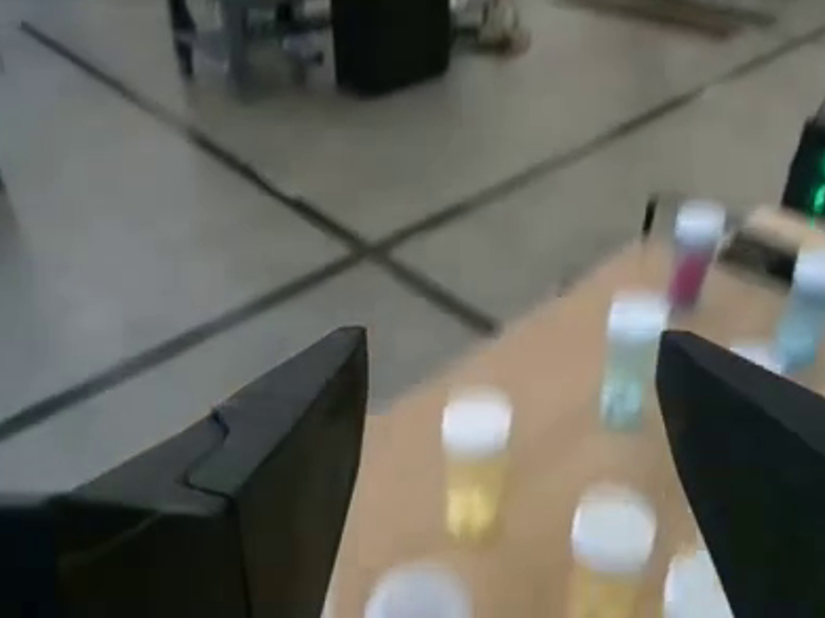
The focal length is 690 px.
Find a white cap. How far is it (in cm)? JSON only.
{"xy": [612, 519], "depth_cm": 22.7}
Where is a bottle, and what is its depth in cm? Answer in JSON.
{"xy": [640, 311], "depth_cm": 32.1}
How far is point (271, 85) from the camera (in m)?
3.567
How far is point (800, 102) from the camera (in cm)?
351.5
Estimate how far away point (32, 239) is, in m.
2.326
